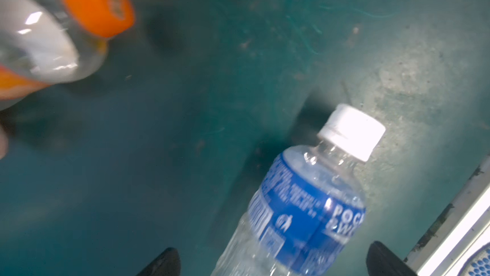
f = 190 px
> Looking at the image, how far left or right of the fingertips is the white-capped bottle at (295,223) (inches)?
right: 0.6 inches
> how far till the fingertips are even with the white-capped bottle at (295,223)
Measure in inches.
0.5 inches
